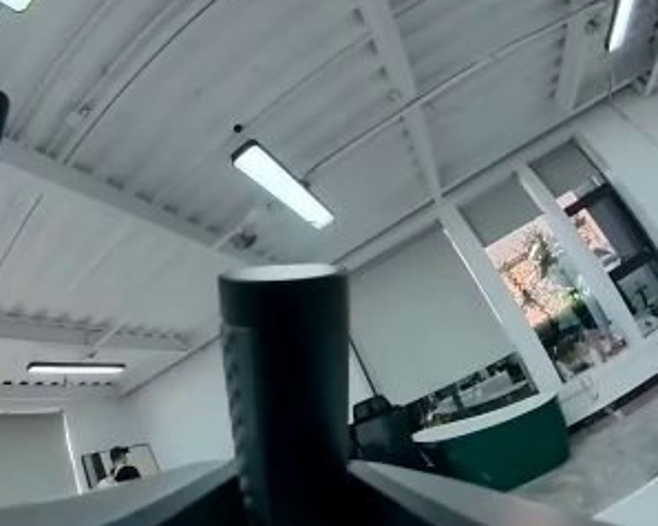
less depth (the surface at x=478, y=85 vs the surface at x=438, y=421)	the surface at x=478, y=85
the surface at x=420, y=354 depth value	3.38 metres
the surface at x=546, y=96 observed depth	2.96 metres
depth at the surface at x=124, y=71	1.37 metres
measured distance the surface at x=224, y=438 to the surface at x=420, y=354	2.73 metres
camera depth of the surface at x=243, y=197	2.57 metres
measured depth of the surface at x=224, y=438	3.80 metres
